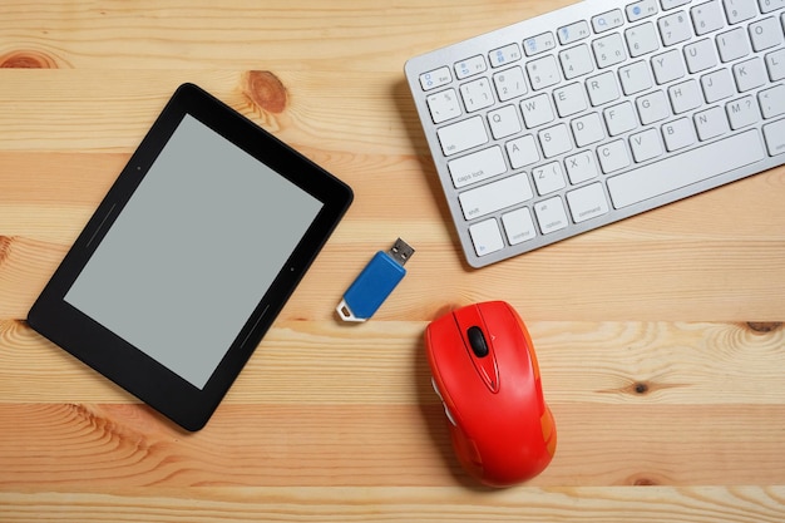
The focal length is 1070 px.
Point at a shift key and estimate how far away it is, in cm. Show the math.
Location: (495, 196)
Edge pixels: (462, 207), (529, 186)
Span in the image = √((529 − 462)² + (207 − 186)²) = 70 px
Actual span ≈ 4.0 cm
Distance = focal length × actual span ÷ span in the image = 1070 × 4.0 ÷ 70 = 61.1 cm
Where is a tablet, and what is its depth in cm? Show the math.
Location: (191, 257)
Edge pixels: (108, 378), (271, 137)
Span in the image = √((271 − 108)² + (378 − 137)²) = 291 px
Actual span ≈ 16.3 cm
Distance = focal length × actual span ÷ span in the image = 1070 × 16.3 ÷ 291 = 59.9 cm
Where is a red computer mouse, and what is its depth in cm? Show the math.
Location: (492, 393)
Edge pixels: (465, 306), (518, 482)
Span in the image = √((518 − 465)² + (482 − 306)²) = 184 px
Actual span ≈ 9.9 cm
Distance = focal length × actual span ÷ span in the image = 1070 × 9.9 ÷ 184 = 57.6 cm
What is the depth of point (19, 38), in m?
0.613
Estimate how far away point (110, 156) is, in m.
0.611
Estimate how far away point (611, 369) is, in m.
0.617
